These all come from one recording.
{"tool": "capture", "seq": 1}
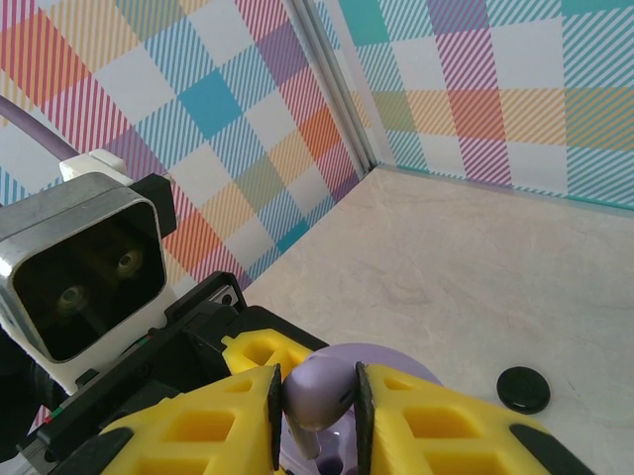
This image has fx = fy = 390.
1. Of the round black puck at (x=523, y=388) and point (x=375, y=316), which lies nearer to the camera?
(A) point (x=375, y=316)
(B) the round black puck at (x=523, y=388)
(B) the round black puck at (x=523, y=388)
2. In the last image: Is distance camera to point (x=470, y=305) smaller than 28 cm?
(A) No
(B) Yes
(A) No
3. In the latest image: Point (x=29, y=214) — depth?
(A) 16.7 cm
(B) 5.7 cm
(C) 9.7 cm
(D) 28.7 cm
(C) 9.7 cm
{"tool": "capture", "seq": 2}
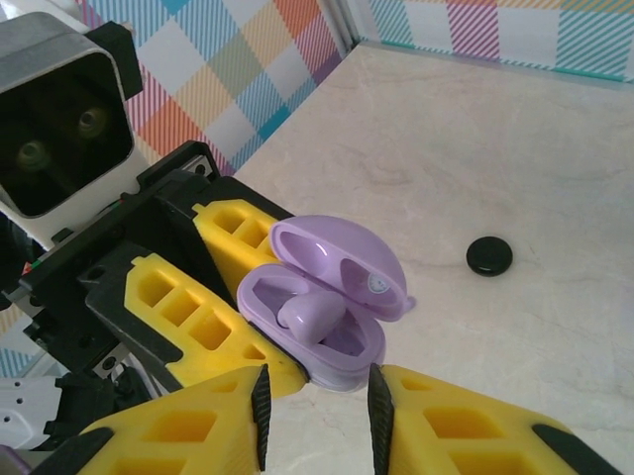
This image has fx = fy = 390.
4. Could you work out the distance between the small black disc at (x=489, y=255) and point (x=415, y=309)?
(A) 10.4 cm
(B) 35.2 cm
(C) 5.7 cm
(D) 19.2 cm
(A) 10.4 cm
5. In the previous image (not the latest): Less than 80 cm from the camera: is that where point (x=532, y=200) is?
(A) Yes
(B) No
(A) Yes
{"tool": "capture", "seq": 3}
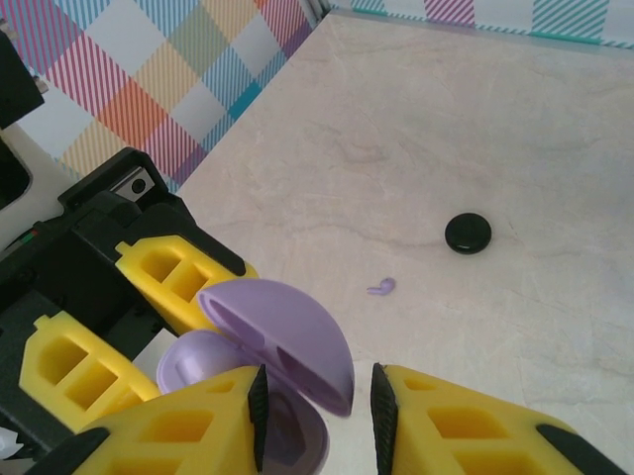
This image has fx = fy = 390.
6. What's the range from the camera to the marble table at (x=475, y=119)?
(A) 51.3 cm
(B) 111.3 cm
(A) 51.3 cm
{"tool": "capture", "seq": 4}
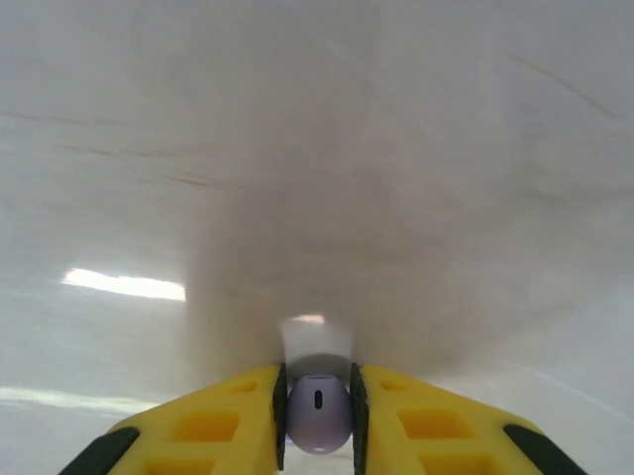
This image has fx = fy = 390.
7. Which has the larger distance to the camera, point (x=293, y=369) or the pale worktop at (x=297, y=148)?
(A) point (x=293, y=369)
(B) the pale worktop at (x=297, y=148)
(A) point (x=293, y=369)
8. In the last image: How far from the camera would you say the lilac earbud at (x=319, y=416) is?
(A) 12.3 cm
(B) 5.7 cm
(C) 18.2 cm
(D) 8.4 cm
(D) 8.4 cm
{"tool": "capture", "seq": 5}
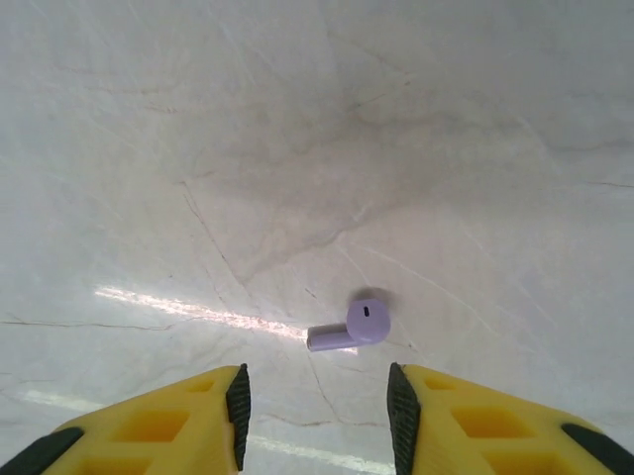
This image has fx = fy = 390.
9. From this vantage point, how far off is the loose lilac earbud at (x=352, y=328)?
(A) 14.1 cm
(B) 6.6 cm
(A) 14.1 cm
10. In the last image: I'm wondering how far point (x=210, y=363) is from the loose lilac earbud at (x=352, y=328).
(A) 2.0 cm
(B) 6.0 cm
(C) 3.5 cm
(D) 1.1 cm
(B) 6.0 cm
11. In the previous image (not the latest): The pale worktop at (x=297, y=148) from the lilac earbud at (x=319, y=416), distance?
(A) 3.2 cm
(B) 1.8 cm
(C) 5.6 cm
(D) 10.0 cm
(C) 5.6 cm
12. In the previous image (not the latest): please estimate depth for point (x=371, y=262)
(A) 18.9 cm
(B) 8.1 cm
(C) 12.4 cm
(B) 8.1 cm
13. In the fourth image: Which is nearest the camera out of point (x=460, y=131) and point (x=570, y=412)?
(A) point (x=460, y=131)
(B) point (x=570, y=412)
(A) point (x=460, y=131)
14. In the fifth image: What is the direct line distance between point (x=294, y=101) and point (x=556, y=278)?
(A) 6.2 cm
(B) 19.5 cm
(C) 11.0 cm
(C) 11.0 cm
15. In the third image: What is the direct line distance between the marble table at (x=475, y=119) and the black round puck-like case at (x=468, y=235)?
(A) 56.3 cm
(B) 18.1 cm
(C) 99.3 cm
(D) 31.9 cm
(B) 18.1 cm
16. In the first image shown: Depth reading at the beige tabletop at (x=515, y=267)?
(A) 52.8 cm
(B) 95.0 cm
(A) 52.8 cm
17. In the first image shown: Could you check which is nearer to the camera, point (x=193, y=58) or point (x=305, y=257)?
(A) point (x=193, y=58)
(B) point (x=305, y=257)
(A) point (x=193, y=58)
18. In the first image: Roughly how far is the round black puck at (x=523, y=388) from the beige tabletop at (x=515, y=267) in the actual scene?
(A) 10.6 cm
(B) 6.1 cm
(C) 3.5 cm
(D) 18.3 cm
(D) 18.3 cm
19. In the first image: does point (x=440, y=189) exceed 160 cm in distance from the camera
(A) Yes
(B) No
(B) No
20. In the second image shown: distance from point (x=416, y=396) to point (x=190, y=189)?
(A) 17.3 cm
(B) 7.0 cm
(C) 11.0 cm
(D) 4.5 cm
(C) 11.0 cm
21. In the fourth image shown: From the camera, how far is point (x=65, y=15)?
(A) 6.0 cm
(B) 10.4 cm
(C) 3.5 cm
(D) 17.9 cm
(A) 6.0 cm
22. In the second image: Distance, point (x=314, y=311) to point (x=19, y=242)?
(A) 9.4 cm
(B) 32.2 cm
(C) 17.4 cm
(C) 17.4 cm
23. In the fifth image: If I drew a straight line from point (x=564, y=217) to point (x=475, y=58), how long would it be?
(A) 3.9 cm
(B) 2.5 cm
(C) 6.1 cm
(C) 6.1 cm
